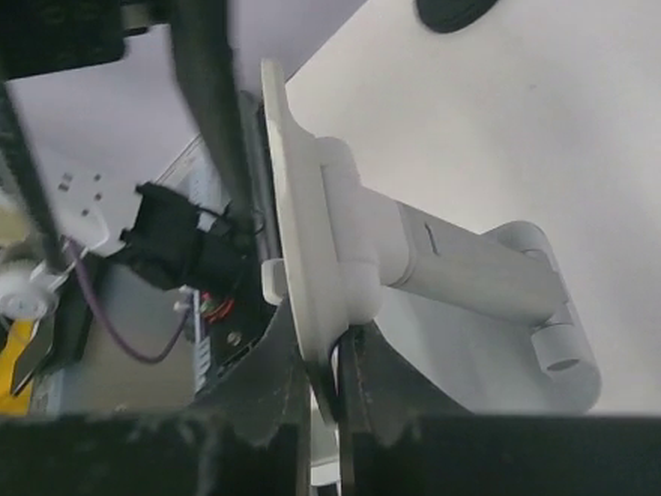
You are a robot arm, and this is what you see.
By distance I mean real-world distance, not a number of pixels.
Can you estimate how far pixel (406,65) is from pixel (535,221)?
25.1 centimeters
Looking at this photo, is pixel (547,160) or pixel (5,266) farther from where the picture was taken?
pixel (5,266)
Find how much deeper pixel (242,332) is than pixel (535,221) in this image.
18.6 centimeters
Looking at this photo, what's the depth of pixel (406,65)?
58.1 centimeters
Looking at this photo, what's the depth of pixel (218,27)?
14.9 centimeters
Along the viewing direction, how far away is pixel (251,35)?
78.0 centimeters
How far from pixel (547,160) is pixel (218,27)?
32.5 centimeters
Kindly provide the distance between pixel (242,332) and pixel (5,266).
53.2 centimeters
